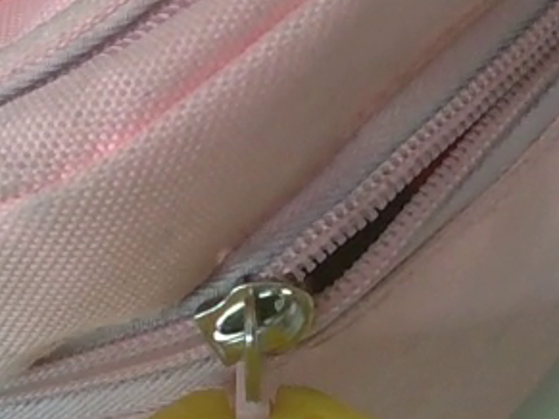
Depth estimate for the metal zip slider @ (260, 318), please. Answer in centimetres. 9.2
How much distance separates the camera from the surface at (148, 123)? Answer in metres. 0.080
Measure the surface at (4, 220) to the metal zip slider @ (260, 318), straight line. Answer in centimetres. 3.2
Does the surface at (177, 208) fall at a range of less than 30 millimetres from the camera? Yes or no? No
